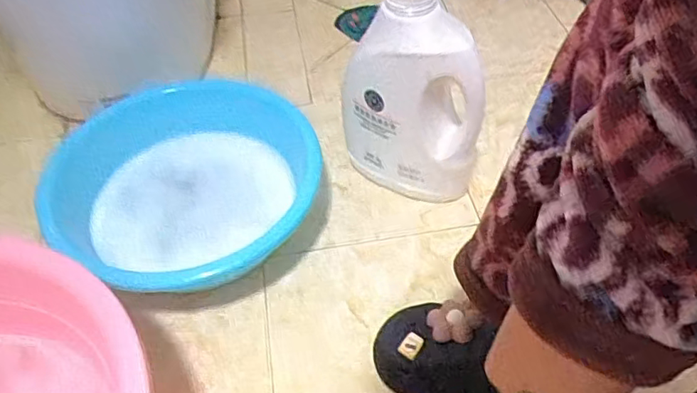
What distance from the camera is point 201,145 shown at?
34.20 inches

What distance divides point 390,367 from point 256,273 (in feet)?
0.741

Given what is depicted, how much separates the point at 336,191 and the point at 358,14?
0.544 m

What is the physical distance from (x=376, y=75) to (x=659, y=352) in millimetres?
492

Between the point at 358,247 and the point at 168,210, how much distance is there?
281mm

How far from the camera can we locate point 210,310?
0.729 m

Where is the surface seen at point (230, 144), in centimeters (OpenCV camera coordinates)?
(-18.2, -8.1, 87.0)

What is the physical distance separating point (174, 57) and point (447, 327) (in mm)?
749

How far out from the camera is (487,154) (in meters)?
0.913

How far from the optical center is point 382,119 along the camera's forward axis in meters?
0.763

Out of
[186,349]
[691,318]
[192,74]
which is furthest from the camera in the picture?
[192,74]

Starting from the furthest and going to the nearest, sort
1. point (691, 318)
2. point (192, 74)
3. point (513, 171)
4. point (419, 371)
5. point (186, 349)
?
point (192, 74)
point (186, 349)
point (419, 371)
point (513, 171)
point (691, 318)

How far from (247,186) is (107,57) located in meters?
0.399

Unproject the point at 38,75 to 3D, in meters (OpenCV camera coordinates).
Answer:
(-0.538, -0.211, 0.977)

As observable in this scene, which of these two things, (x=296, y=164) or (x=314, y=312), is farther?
(x=296, y=164)

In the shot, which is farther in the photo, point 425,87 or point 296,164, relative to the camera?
point 296,164

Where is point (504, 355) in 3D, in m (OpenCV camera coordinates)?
(0.094, 0.096, 0.338)

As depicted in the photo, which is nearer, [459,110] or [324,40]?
[459,110]

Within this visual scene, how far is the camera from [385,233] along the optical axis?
0.808 meters

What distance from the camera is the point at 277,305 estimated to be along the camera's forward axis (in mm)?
728

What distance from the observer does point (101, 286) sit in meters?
0.545

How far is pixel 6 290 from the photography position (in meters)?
0.592

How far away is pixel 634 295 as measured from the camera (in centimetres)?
27.5
